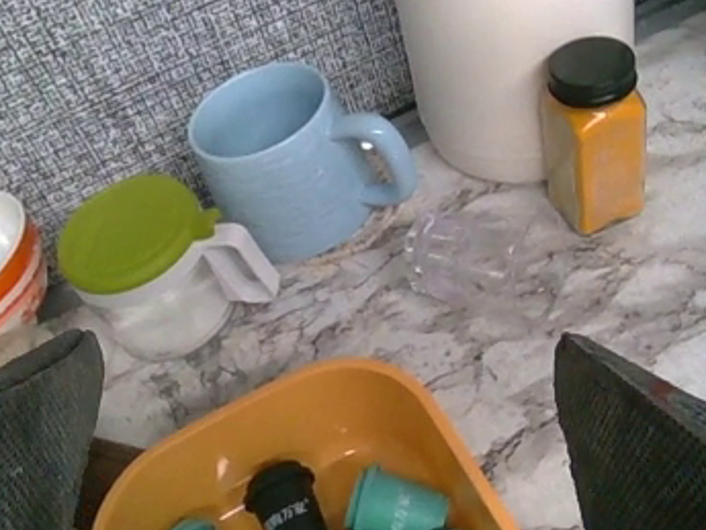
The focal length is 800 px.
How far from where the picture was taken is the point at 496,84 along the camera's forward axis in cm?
44.5

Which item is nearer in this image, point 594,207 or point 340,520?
point 340,520

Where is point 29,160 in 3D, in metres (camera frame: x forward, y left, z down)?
(0.528, 0.217, -0.070)

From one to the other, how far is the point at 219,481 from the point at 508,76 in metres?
0.261

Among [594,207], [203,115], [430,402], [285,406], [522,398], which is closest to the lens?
[430,402]

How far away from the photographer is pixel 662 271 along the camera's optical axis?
441 millimetres

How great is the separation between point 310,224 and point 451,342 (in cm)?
10.9

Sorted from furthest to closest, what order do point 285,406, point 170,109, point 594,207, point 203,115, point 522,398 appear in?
point 170,109
point 203,115
point 594,207
point 522,398
point 285,406

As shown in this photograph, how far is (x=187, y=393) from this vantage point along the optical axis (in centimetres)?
46.4

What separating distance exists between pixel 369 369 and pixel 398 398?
1.8 centimetres

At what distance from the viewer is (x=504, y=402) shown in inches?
16.21

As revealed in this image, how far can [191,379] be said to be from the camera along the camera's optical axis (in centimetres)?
47.0

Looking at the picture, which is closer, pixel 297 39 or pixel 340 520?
pixel 340 520

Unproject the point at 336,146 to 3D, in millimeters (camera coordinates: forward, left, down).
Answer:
(465, 10, -69)

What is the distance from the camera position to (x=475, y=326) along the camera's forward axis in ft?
1.466

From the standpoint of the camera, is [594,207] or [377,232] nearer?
[594,207]

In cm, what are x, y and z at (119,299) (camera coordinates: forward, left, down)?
(42.9, 12.6, 1.9)

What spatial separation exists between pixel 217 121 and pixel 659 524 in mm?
433

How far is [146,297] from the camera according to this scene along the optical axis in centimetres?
43.3

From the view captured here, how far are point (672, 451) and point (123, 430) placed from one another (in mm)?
405

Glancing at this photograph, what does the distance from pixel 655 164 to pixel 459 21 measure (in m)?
0.159

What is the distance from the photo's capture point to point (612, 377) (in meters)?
0.119

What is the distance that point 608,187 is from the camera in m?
0.441
